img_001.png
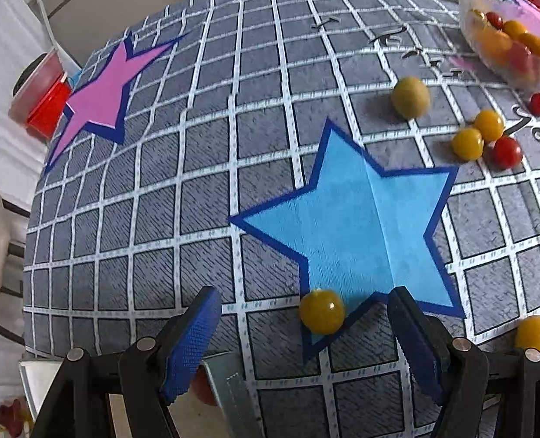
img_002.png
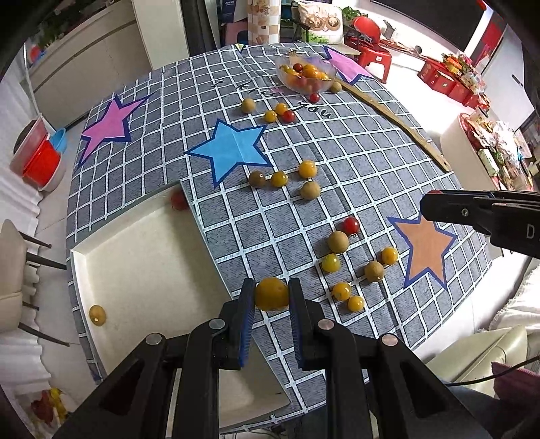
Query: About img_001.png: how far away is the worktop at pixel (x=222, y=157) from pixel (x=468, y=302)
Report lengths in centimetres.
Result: 17.2 cm.
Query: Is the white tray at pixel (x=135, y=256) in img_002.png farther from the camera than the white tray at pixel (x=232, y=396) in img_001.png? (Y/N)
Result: Y.
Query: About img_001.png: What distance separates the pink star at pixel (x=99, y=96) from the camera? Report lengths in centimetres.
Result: 25.6 cm.
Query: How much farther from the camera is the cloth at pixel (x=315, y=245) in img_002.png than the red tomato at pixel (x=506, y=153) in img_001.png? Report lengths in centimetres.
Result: 14.1 cm.
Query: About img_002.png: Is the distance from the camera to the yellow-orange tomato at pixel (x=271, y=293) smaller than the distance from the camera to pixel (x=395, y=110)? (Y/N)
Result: Y.
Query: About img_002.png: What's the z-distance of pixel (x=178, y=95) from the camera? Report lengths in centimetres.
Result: 34.3 cm.
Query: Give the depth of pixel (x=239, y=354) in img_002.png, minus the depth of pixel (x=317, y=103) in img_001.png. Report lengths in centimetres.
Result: -10.2 cm.
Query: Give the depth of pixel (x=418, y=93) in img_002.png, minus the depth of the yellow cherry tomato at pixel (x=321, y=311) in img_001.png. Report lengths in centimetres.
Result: 121.8 cm.
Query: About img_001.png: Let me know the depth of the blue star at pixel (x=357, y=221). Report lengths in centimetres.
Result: 13.7 cm.
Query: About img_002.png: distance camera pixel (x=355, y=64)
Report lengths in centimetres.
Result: 40.9 cm.
